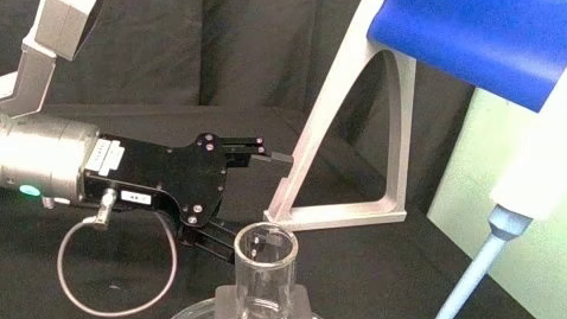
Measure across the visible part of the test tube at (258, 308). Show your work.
Actual span ≈ 1.6 cm
Opposite edges: (237, 308), (292, 308)
Span in pixels = 292 − 237 = 55 px
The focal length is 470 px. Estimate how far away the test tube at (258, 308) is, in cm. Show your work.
Distance = focal length × actual span ÷ span in pixels = 470 × 1.6 ÷ 55 = 13.7 cm
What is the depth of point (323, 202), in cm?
56.8
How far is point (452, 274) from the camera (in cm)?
46.4
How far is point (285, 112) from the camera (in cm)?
82.4
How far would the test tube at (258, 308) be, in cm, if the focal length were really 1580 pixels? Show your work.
Distance = focal length × actual span ÷ span in pixels = 1580 × 1.6 ÷ 55 = 46.0 cm
